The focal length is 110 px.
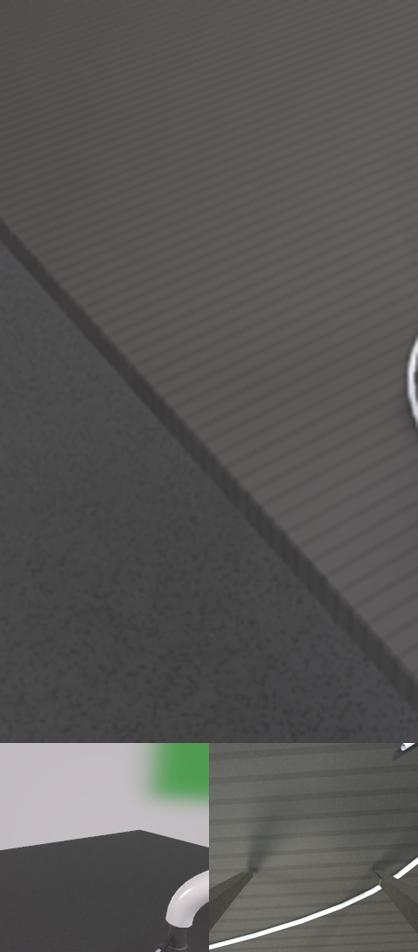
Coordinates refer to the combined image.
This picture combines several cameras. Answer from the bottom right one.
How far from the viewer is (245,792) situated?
3.24 inches

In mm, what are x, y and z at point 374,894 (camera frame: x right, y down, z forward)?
(57, 44, 108)

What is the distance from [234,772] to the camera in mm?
79

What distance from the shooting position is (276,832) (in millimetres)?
91

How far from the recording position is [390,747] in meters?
0.075

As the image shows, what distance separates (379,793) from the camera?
8.3 cm

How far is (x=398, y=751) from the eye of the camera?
7.6 cm

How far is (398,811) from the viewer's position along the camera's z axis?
0.087 meters

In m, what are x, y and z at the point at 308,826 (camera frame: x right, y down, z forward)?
(-0.004, -0.016, 0.090)

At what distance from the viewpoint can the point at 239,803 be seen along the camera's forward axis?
85 mm

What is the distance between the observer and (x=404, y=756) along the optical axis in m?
0.076
